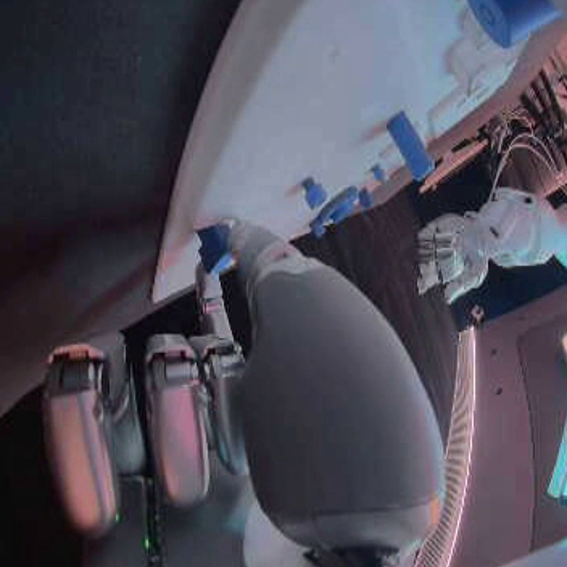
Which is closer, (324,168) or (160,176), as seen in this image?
(160,176)

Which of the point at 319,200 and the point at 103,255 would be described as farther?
the point at 319,200

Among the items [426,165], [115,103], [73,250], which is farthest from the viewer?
[426,165]

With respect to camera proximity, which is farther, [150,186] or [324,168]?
[324,168]

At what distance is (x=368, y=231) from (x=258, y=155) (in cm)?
135.6

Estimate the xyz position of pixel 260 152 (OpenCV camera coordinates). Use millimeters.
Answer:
(-8, -39, 76)

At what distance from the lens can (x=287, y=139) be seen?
0.079 metres

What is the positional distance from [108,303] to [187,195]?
10.5cm

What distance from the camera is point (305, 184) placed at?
0.428 ft

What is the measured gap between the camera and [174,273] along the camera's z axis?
0.484ft

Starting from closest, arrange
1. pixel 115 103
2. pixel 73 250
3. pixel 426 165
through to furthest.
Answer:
pixel 115 103
pixel 73 250
pixel 426 165

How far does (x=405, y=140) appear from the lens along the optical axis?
119mm

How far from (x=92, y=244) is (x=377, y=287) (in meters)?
1.245

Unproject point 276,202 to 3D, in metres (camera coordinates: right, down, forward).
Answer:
(-0.004, -0.042, 0.138)

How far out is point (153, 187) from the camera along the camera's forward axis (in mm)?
77

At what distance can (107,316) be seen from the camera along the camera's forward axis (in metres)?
0.138

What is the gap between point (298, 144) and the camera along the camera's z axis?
8.7 centimetres

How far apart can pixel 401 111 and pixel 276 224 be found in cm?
12.7

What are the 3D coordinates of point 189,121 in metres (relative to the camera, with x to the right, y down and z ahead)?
(-0.031, -0.046, 0.063)

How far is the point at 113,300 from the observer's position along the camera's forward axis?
126 millimetres

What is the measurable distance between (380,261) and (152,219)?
1372mm

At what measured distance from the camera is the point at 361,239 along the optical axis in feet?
3.979
